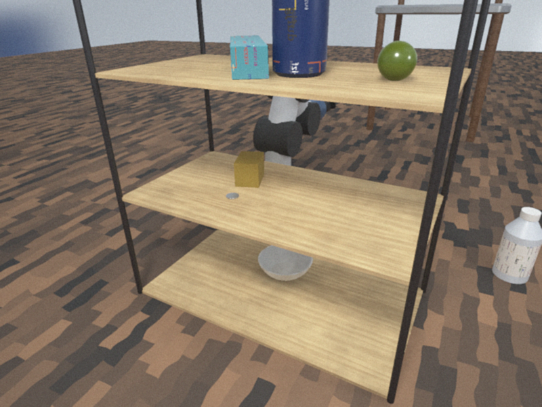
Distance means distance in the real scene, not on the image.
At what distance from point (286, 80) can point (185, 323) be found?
420 mm

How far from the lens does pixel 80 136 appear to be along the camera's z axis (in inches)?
61.33

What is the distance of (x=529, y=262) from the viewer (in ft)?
2.25

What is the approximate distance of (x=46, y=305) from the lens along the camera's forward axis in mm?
674

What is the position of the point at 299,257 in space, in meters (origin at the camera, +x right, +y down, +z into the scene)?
(0.056, 0.107, 0.758)

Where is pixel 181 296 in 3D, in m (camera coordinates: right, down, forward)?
(-0.161, 0.167, 0.682)

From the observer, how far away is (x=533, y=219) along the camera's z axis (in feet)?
2.17

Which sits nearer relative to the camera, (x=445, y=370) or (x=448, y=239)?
(x=445, y=370)

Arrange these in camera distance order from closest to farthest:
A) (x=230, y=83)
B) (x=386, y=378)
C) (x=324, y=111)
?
(x=230, y=83), (x=386, y=378), (x=324, y=111)

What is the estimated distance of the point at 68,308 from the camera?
66.7 cm

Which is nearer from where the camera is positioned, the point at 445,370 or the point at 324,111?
the point at 445,370

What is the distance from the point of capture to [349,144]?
1422 millimetres

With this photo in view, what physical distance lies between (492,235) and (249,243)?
546 mm

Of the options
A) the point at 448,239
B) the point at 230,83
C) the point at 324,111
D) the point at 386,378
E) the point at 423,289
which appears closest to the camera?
the point at 230,83

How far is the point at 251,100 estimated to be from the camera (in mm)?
2104

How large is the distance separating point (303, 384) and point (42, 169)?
1125 millimetres

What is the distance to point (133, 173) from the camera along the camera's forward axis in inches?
47.30

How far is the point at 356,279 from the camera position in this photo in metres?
0.72

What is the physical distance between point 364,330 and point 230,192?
1.011ft

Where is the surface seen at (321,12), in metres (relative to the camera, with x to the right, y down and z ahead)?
(0.058, -0.218, 0.435)

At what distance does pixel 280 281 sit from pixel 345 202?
0.22 metres

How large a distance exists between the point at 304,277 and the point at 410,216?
25.7 centimetres
